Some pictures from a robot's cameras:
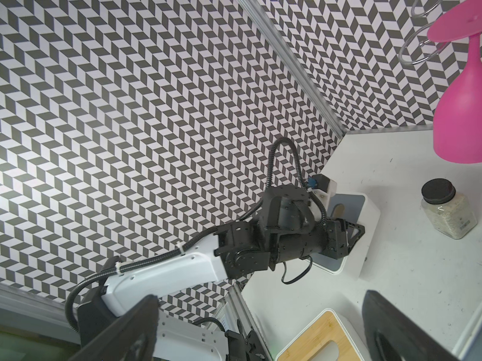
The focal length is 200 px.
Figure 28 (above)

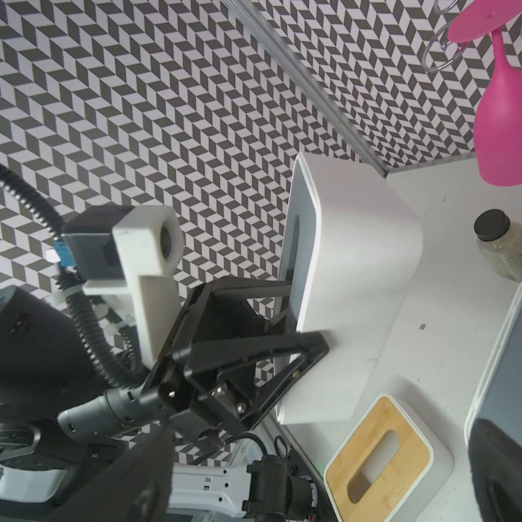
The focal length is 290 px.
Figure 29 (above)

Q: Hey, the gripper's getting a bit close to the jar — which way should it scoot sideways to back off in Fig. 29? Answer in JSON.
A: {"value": "left"}
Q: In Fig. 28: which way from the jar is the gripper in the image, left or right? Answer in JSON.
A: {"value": "left"}
